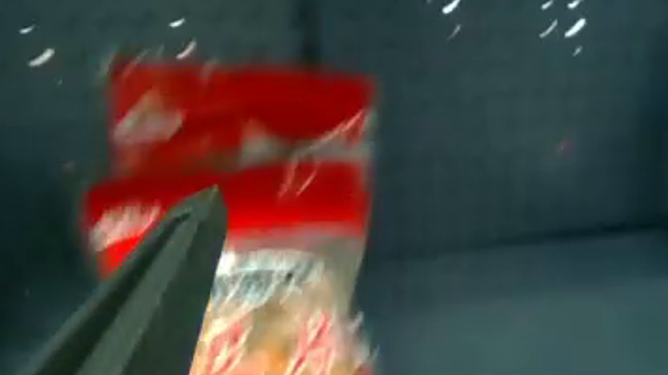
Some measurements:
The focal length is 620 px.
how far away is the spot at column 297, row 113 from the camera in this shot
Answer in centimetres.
40.8 centimetres.
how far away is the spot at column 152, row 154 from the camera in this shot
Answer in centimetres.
41.7 centimetres.
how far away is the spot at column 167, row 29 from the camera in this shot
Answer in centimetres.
40.1 centimetres.
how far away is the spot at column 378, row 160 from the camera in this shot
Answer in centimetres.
44.2 centimetres.
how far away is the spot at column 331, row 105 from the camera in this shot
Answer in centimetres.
41.2 centimetres.
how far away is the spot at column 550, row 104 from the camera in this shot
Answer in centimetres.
43.9 centimetres.
